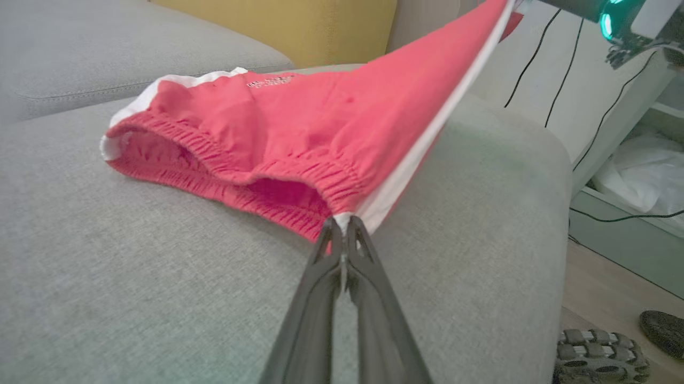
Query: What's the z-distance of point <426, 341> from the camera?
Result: 14 centimeters
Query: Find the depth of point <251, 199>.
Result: 17 centimeters
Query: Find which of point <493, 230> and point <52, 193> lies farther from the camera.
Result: Point <493, 230>
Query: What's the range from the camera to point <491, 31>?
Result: 22 centimeters
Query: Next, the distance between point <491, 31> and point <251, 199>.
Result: 24 centimeters
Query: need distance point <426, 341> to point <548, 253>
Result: 15 centimeters
